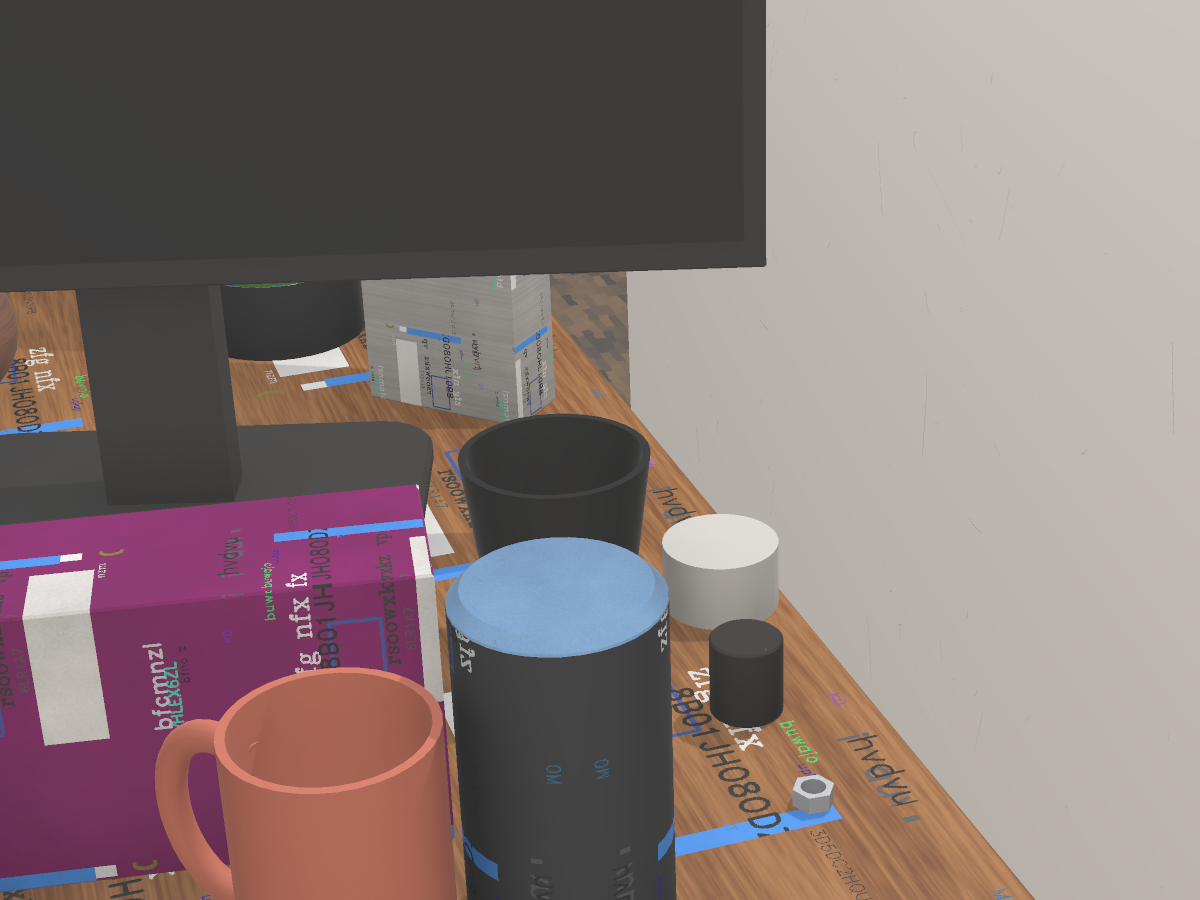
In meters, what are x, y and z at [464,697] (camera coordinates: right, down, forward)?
(-0.040, 0.072, 0.632)

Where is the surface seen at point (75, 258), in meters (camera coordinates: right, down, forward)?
(-0.213, -0.078, 0.879)

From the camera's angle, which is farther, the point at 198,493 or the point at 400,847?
the point at 198,493

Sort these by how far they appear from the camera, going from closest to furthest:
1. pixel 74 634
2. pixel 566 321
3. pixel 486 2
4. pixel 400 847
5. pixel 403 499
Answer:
pixel 400 847 < pixel 74 634 < pixel 403 499 < pixel 486 2 < pixel 566 321

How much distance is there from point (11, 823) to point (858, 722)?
297 millimetres

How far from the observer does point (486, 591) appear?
2.080ft

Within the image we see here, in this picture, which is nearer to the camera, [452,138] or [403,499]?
[403,499]

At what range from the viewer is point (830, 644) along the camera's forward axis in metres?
1.38

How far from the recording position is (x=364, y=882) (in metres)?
0.60

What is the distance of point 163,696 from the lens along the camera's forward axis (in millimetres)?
689

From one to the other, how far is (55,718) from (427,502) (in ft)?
0.95

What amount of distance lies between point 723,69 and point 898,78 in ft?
1.03

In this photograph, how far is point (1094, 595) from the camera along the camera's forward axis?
40.36 inches

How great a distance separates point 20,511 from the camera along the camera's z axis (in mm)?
937

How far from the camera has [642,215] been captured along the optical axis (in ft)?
2.86

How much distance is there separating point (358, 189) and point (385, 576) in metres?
0.23

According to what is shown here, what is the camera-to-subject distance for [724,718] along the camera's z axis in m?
0.79
